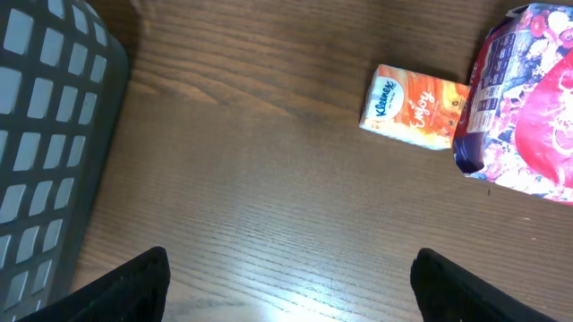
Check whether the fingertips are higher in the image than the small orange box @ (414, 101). No
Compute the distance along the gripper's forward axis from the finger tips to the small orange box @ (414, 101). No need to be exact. Approx. 16 centimetres
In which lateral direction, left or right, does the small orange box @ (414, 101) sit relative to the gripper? Right
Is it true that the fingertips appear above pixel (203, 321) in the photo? Yes
